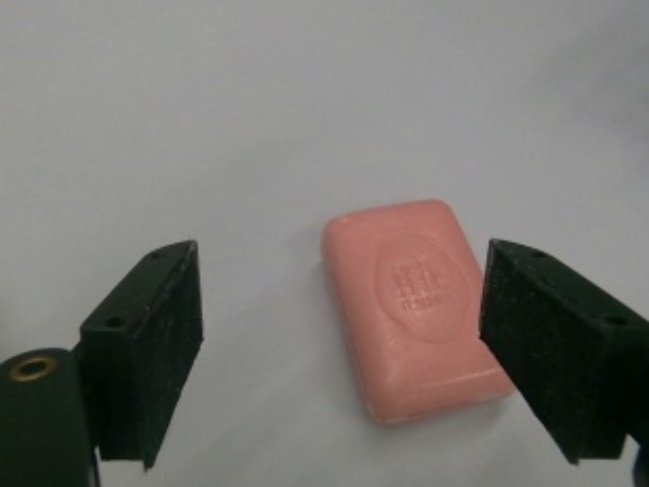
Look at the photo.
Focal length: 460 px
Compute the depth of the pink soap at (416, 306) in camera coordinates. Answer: 156 mm
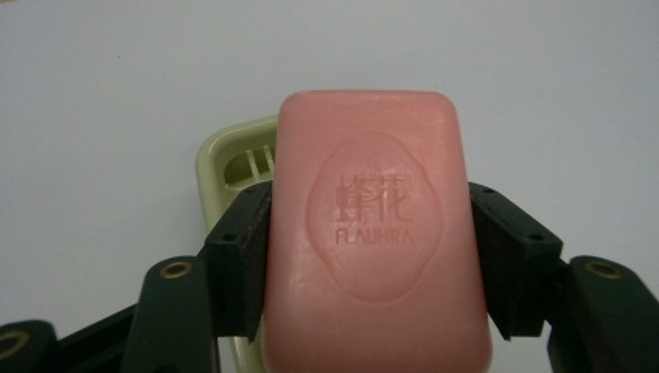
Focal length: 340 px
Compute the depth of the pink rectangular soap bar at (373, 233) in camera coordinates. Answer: 78 mm
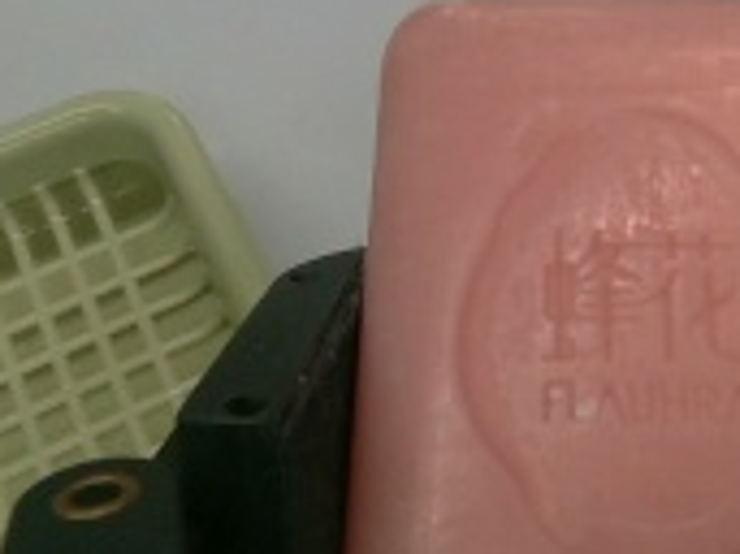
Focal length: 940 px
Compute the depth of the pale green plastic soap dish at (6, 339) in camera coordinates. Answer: 203 mm
